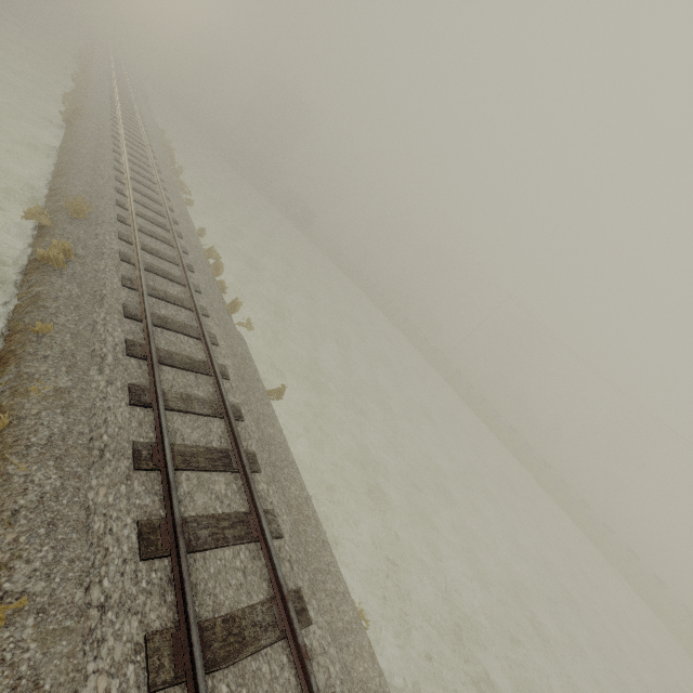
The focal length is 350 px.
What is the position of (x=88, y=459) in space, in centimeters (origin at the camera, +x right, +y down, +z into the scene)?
(-399, 175, 536)

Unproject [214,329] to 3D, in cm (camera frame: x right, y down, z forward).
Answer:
(-403, -51, 1062)

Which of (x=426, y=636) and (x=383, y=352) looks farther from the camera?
(x=383, y=352)

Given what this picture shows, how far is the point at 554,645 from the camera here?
39.0ft

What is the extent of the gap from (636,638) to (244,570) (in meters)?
22.6

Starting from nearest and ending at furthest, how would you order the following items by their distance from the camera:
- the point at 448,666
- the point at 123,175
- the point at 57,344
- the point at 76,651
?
1. the point at 76,651
2. the point at 57,344
3. the point at 448,666
4. the point at 123,175

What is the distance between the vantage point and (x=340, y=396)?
53.7 ft

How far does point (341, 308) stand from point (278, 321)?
12805 mm

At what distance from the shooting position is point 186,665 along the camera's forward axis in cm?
410

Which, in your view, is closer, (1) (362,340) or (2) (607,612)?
(2) (607,612)

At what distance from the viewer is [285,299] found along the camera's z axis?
22078 mm

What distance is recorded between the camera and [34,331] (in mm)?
6562

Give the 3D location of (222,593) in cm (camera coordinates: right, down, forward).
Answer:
(-180, 360, 504)

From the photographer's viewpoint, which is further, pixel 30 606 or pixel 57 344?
pixel 57 344

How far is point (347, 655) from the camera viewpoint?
5746 millimetres

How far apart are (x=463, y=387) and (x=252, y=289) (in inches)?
1047

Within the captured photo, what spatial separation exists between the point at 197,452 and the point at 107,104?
29553 millimetres

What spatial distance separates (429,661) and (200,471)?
7.01 m

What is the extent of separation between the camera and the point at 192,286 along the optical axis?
11.3 metres

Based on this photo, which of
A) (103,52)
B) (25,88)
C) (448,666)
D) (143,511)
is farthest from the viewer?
(103,52)

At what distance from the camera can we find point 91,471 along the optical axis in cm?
524
